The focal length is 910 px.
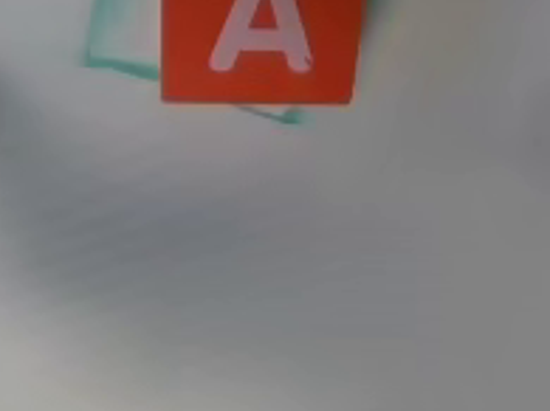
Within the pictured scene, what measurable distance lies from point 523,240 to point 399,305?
0.027 metres

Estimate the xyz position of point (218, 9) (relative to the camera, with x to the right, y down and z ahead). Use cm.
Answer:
(-0.8, -2.8, 13.1)

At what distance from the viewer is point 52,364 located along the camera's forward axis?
18.4 cm

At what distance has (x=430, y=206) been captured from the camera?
173mm

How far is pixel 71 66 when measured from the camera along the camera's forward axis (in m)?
0.150

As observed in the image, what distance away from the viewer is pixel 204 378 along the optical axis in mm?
190

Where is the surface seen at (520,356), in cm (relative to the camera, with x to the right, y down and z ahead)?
(4.9, 3.1, 19.5)

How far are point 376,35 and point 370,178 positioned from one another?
28 mm

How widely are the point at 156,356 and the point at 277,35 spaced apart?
8.0 cm

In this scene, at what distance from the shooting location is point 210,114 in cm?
15.8

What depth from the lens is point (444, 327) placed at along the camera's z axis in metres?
0.189

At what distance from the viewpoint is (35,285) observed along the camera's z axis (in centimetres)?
17.3

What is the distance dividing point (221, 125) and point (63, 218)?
35 mm

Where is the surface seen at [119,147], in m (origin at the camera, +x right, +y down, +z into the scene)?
(-0.028, -0.010, 0.159)

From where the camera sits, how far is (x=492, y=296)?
186 millimetres

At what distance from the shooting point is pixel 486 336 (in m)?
0.192
